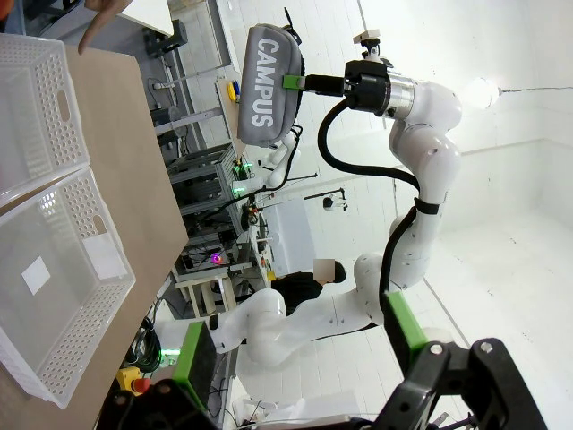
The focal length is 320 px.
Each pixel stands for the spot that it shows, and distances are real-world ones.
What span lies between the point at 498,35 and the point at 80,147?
475.9cm

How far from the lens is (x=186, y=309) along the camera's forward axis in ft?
9.303

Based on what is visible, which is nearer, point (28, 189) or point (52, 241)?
point (28, 189)

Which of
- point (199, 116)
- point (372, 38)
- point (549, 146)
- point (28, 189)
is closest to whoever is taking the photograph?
point (28, 189)

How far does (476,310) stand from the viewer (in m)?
2.888

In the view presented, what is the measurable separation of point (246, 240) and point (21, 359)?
8.634 ft

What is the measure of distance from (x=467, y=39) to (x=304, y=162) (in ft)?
8.903

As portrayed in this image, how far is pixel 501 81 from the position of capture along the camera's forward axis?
3433 mm

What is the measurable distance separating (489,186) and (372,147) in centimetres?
189.7

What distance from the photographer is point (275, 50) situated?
1.583 feet

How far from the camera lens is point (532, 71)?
10.793ft

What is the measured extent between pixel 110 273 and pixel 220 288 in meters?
2.533

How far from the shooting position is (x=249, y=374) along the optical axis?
3.080 metres

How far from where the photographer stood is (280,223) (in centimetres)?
333.8

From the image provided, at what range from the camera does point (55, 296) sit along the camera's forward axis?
0.387 metres

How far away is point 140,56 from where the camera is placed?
2647mm

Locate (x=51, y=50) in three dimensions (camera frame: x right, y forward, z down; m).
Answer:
(-0.367, 0.360, -0.264)

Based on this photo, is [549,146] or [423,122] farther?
[549,146]

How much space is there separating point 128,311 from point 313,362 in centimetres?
277.8

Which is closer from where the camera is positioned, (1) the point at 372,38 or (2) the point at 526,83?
(1) the point at 372,38

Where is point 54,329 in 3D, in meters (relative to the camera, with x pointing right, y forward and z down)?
(-0.334, 0.363, 0.156)

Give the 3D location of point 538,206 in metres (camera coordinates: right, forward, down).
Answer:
(4.028, 4.112, -0.217)

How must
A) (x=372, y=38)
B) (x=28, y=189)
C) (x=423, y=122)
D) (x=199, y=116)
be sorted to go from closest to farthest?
(x=28, y=189) → (x=372, y=38) → (x=423, y=122) → (x=199, y=116)
